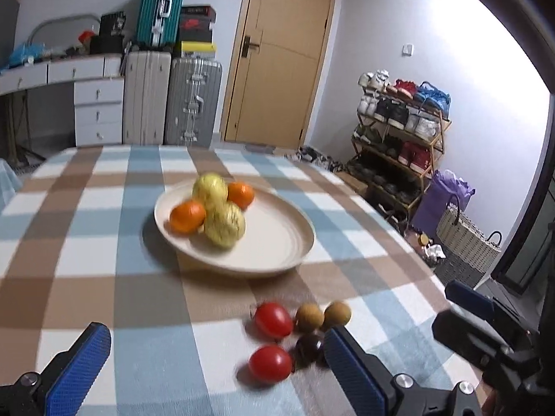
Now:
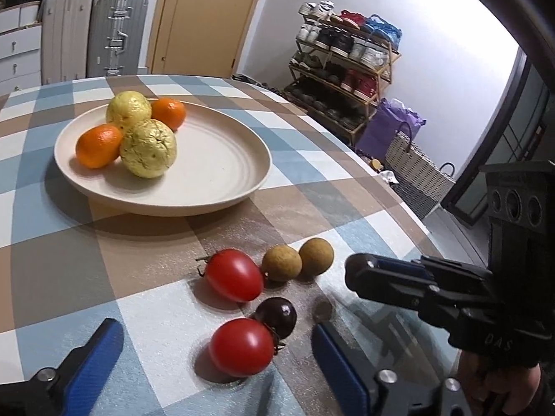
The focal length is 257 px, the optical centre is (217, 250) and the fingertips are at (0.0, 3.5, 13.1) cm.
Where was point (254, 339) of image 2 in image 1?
[279, 359]
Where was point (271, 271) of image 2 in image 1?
[300, 320]
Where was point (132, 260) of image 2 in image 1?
[205, 301]
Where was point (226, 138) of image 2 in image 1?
[283, 219]
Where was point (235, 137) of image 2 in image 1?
[290, 218]
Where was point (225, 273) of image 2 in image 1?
[267, 317]
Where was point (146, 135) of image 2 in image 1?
[224, 215]
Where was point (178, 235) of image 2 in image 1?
[240, 289]
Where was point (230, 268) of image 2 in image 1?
[271, 314]
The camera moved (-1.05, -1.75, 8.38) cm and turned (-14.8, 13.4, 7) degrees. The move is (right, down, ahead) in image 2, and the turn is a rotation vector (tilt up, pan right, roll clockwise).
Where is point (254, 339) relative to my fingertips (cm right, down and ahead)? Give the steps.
Same point in image 1: (279, 359)
Lens distortion: too large to triangulate
Depth ~ 13.1 cm
Right of the camera ~ 2.0 cm
Down from the camera ~ 4.8 cm
From the fingertips = (right, down, depth) - fingertips = (2.0, 4.8, 13.1) - (0.0, 3.5, 13.1) = (2.0, 1.3, 0.0) cm
Would closing now pinch that exact spot? maybe
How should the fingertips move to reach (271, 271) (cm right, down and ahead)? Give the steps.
Same point in image 1: (300, 320)
Lens distortion: too large to triangulate
Depth ~ 18.6 cm
Right of the camera = (x - centre x) * depth / focal length = (271 - 217) * 18.6 / 257 = 3.9 cm
Down from the camera = (y - centre y) * depth / focal length = (271 - 250) * 18.6 / 257 = 1.5 cm
From the fingertips = (right, down, depth) - fingertips = (3.9, 1.5, 18.6) - (0.0, 3.5, 13.1) = (3.9, -2.0, 5.5) cm
Would closing now pinch that exact spot? no
